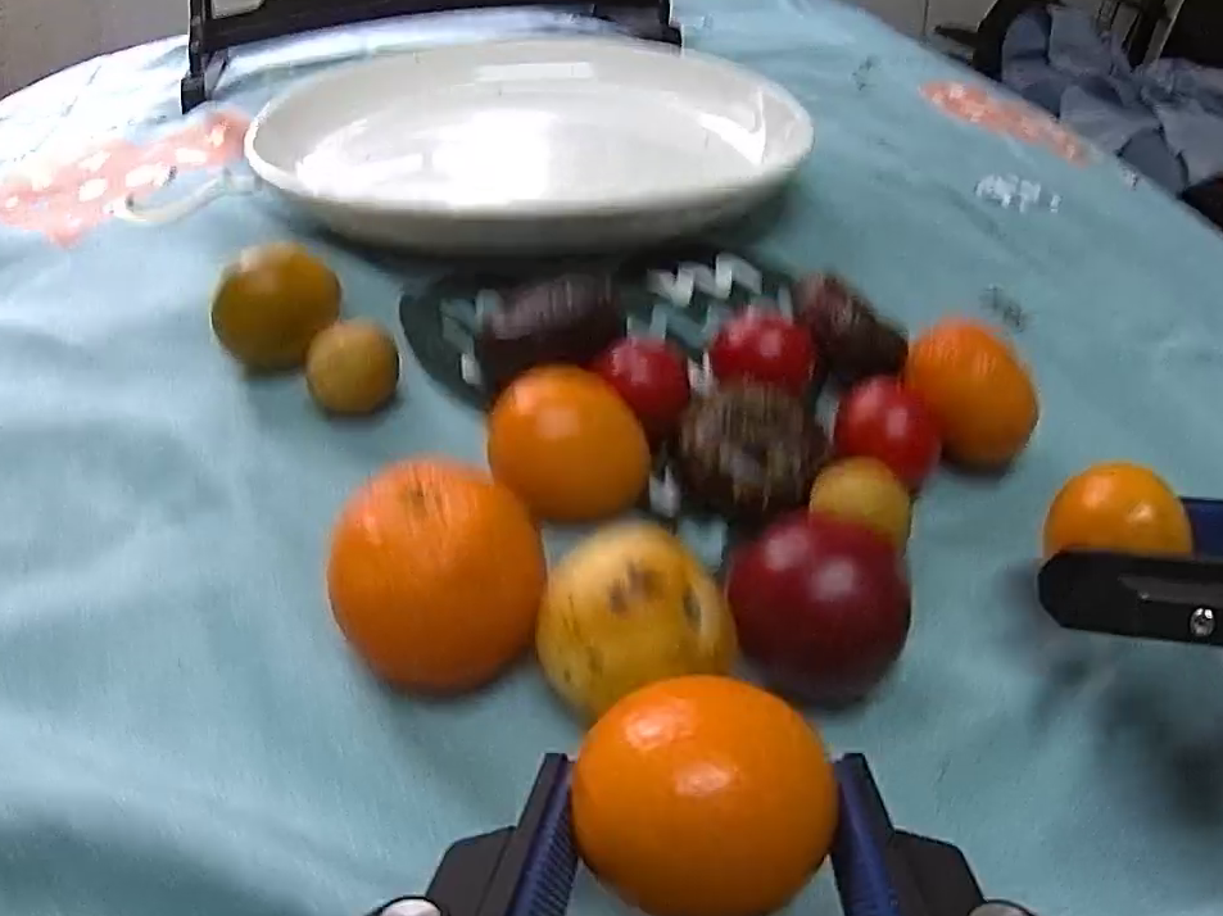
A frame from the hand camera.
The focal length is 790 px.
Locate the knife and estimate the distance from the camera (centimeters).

No knife in this image

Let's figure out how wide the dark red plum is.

3.6 cm

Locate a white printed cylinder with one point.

No white printed cylinder in view

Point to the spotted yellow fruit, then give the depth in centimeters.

[632, 615], 14.0 cm

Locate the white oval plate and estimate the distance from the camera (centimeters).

[529, 144], 33.3 cm

